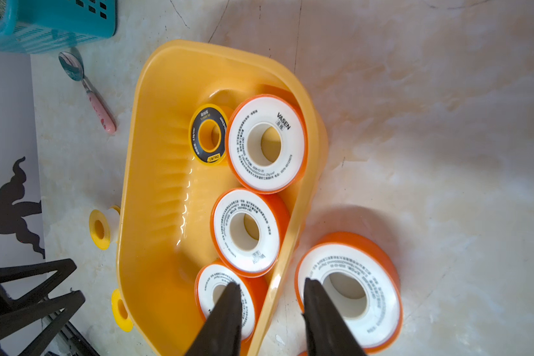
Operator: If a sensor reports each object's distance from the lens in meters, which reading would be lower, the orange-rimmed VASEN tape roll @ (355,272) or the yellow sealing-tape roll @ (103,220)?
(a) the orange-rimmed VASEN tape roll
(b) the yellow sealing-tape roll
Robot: (a)
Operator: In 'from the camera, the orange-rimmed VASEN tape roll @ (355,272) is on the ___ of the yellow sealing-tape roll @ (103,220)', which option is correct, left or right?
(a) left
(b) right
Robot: (b)
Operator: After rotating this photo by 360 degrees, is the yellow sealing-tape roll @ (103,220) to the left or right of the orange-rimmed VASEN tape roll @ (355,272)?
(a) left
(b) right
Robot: (a)
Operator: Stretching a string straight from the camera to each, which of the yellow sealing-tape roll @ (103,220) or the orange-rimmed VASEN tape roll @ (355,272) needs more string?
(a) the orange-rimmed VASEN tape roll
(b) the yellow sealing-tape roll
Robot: (b)
